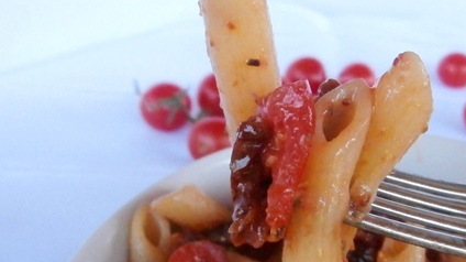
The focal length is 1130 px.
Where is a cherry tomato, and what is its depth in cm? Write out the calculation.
Position in the image: (166, 107)
Edges: (141, 101), (189, 110)
Size in pixels = sqrt((189 - 141)^2 + (110 - 101)^2) = 49 px
Actual size: about 2.5 cm
Depth = focal length * actual size / size in pixels = 1130 * 2.5 / 49 = 57.7 cm
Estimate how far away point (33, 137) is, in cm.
56.3
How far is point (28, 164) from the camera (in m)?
0.54
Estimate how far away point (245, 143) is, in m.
0.34
